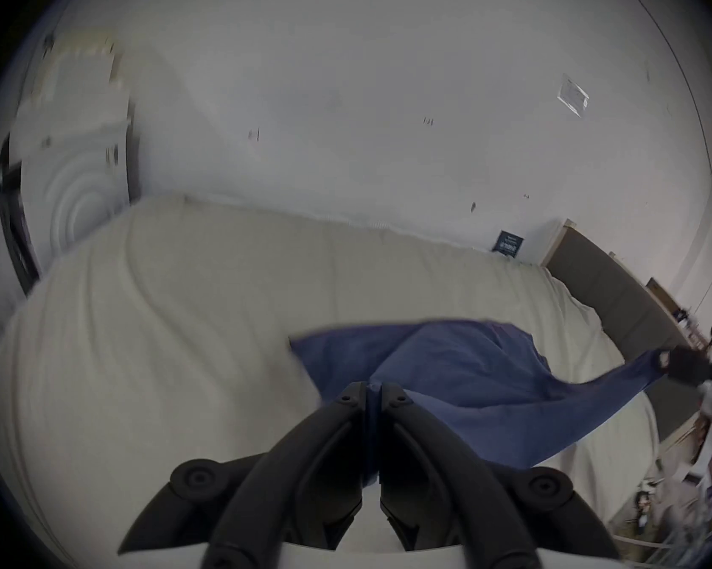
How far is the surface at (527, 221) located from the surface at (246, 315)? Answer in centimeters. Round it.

Straight line: 131 cm.

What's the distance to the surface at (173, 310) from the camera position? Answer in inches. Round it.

The depth is 14 in.

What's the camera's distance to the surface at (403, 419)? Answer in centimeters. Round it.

7 cm from the camera.

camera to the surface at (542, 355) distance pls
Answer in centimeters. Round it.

About 49 cm from the camera.

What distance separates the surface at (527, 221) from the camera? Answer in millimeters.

That's 1017 mm.

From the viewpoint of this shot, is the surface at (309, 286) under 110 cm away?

Yes.

